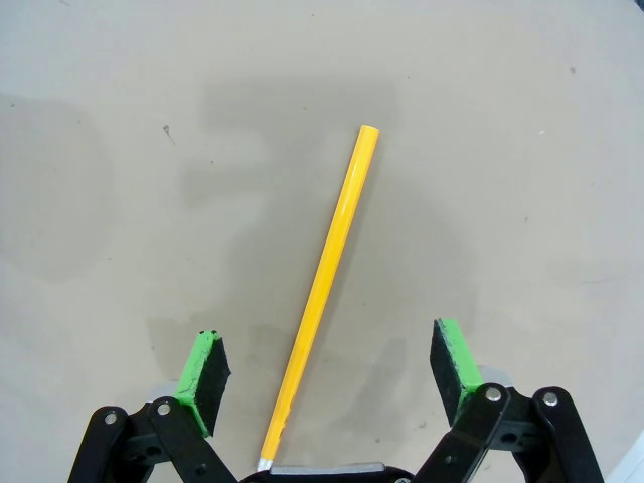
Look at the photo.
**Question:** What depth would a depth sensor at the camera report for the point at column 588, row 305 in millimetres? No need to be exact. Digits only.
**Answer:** 182

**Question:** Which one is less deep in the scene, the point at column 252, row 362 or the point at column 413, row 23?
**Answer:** point at column 413, row 23

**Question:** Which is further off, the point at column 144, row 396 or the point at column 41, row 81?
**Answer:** point at column 144, row 396

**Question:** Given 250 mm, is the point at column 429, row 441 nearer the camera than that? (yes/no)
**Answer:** Yes

